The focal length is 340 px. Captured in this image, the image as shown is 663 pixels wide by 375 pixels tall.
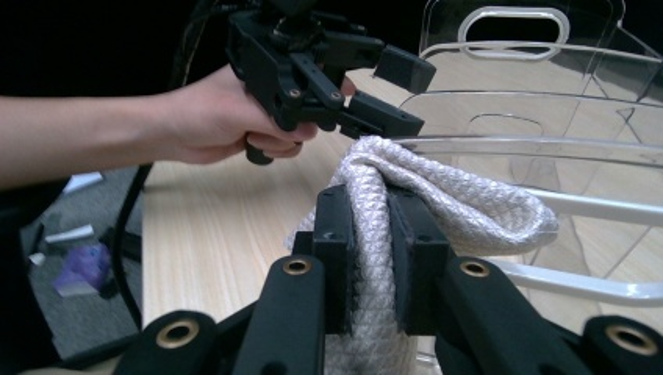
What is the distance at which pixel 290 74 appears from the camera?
0.607 feet

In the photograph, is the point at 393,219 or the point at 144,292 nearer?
the point at 393,219

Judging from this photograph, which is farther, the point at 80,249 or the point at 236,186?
the point at 80,249

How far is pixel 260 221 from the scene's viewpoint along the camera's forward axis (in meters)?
0.281

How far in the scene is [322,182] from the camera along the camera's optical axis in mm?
318

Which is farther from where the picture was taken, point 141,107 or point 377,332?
point 141,107

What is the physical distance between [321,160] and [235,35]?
170 mm

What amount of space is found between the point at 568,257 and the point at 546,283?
174mm

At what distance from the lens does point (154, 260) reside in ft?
0.829

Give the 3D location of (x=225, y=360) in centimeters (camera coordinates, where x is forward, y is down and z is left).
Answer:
(6.3, 3.2, 1.9)

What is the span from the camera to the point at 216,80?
0.713 ft

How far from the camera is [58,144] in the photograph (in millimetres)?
239

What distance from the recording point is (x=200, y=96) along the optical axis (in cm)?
21.8

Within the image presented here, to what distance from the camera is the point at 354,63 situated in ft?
0.772

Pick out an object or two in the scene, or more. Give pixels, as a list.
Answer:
- white rope-like cloth (437, 194)

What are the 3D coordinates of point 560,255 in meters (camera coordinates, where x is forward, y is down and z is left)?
(0.245, 0.049, -0.167)

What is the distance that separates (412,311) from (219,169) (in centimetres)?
29.8

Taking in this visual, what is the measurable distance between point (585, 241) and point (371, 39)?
0.718ft
